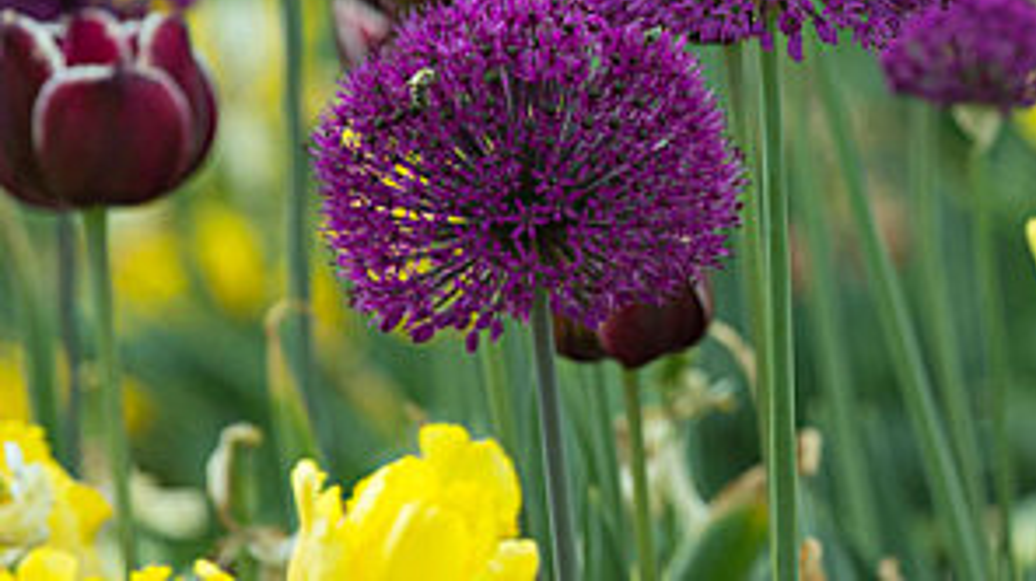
For the allium flower globe @ (523, 166) versus the tall slender stem @ (292, 110), closer to the camera is the allium flower globe.
